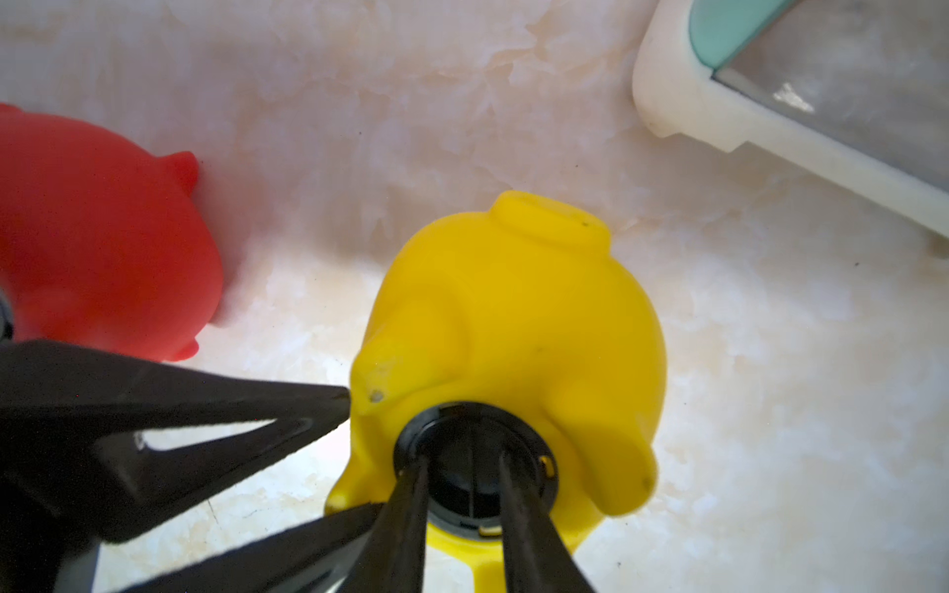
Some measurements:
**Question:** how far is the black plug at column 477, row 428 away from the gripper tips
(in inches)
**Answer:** Approximately 0.7 inches

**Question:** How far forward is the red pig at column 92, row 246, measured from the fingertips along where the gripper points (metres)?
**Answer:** Approximately 0.055 metres

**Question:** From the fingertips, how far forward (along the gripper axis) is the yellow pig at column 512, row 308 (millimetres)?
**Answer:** Approximately 9 millimetres

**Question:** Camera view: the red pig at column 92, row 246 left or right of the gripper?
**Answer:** Left

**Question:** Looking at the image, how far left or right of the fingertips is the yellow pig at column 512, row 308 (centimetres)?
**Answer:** Right by 1.2 centimetres

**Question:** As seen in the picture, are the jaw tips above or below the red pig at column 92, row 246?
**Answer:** Below

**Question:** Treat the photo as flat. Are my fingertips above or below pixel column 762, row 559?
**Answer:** Above

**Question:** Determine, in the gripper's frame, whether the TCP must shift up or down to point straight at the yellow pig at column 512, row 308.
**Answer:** Up

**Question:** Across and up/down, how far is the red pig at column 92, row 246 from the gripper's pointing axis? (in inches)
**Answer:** Left by 5.6 inches and up by 1.7 inches

